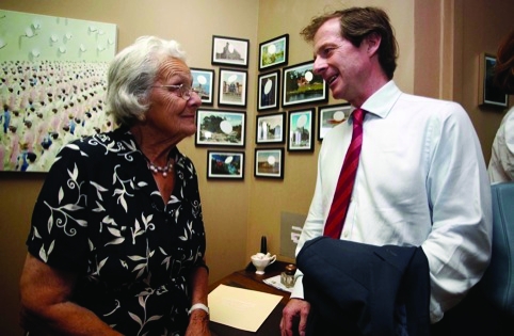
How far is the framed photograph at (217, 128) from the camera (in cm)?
235.2
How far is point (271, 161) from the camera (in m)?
2.273
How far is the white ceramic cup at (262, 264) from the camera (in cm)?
191.9
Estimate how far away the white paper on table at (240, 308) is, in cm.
139.2
